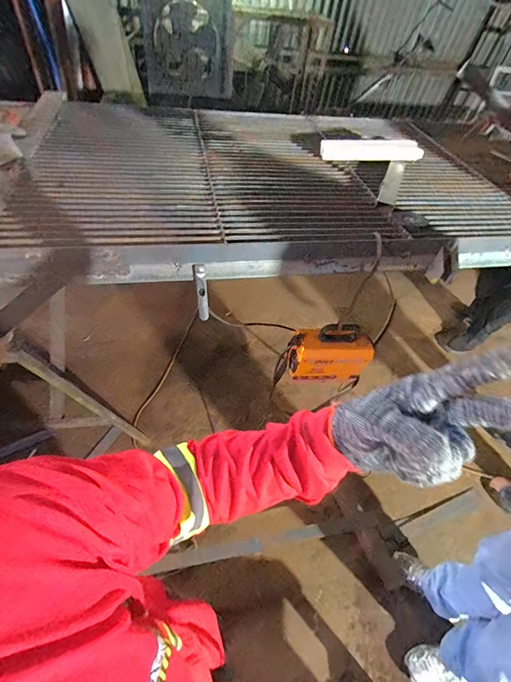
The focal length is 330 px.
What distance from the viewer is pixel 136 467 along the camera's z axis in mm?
328

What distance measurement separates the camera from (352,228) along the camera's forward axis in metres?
0.86

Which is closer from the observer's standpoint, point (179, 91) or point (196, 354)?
point (196, 354)

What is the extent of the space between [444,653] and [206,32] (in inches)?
129.57

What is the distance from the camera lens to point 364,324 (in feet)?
7.37

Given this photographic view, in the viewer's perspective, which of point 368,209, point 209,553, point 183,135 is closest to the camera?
point 368,209

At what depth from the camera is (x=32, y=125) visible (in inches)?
42.11

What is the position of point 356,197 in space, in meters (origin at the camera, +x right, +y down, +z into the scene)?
(0.295, -0.417, 0.966)

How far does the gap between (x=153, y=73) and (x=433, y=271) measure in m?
2.26

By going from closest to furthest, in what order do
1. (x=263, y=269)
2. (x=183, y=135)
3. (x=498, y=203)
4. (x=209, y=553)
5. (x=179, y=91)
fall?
(x=263, y=269), (x=498, y=203), (x=183, y=135), (x=209, y=553), (x=179, y=91)

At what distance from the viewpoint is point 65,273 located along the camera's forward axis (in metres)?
0.75

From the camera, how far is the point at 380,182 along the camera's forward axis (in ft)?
3.36

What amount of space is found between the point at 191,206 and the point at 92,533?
78.3 centimetres

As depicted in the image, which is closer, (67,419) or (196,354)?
(67,419)

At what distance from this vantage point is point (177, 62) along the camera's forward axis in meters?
2.16

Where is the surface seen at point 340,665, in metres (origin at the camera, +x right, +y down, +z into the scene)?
(0.292, 1.113, 1.139)

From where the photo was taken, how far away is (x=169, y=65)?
2172mm

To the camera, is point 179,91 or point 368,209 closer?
point 368,209

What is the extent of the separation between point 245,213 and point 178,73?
2.06m

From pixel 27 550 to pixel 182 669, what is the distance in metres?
0.29

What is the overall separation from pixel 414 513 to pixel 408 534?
103 millimetres

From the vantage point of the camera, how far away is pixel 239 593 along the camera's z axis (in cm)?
122.0

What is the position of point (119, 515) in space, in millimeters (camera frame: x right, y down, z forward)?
(-106, 136, 260)
